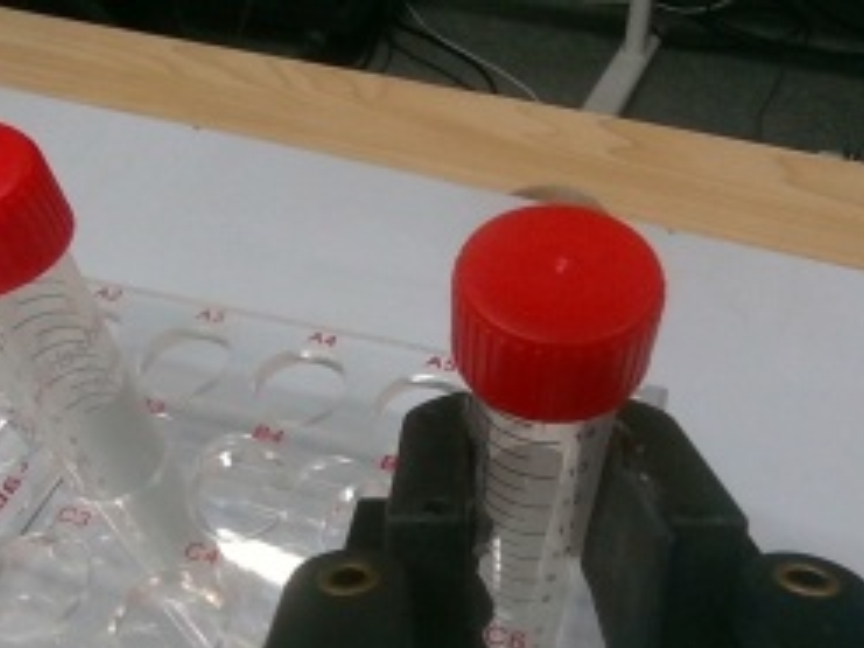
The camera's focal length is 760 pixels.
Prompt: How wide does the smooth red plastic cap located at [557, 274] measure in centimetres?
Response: 1.6 cm

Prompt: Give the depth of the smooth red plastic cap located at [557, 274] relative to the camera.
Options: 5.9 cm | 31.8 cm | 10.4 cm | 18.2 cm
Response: 5.9 cm

